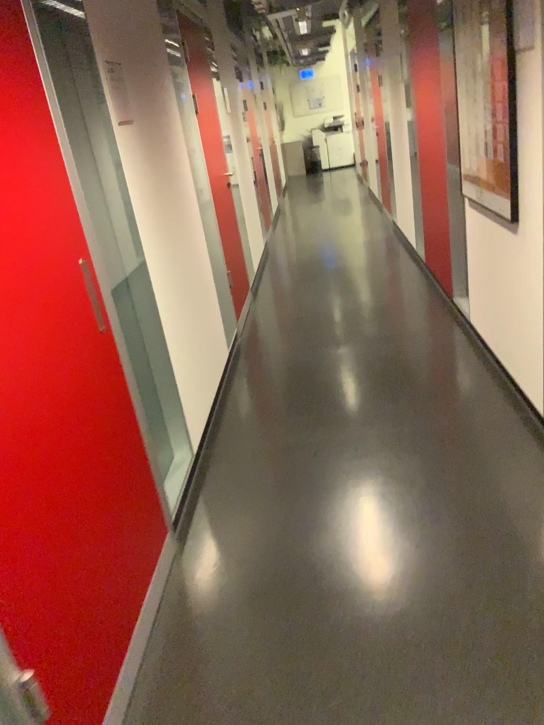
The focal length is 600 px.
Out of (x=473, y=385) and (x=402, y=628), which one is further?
(x=473, y=385)

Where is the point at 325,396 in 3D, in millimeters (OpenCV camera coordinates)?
(296, 225, 3244)

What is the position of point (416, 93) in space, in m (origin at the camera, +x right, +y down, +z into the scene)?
(1.03, -1.85, 4.27)

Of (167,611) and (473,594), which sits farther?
(167,611)

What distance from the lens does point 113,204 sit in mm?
2266

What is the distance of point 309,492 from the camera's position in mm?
2445

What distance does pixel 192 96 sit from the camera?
3891 millimetres

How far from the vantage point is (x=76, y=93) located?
1992mm

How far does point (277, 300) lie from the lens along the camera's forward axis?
4988mm

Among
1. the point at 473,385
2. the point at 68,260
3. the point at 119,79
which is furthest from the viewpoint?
the point at 473,385

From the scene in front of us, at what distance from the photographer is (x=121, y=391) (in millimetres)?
1957

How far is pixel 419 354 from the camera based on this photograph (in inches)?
141

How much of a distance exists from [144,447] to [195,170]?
197cm

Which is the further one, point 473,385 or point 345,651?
point 473,385

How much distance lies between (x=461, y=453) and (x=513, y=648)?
976mm

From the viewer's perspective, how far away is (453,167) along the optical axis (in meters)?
3.49

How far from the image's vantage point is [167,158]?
2.83 metres

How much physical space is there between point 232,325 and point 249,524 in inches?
88.0

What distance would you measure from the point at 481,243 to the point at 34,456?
2.43m

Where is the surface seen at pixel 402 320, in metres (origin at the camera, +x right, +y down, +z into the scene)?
(0.91, -0.24, 4.16)

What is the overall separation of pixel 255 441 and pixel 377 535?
0.91 meters

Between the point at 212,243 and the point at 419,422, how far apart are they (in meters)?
1.72

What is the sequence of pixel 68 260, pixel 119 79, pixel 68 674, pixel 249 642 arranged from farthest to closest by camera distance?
1. pixel 119 79
2. pixel 249 642
3. pixel 68 260
4. pixel 68 674
